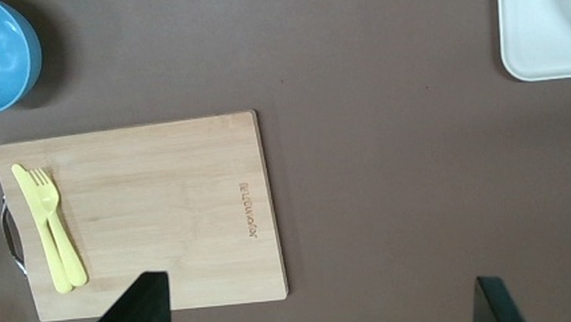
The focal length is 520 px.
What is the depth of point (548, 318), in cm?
63.6
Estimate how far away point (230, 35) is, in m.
0.595
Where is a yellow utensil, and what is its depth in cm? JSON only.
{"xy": [28, 187], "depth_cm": 62.3}
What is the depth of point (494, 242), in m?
0.623
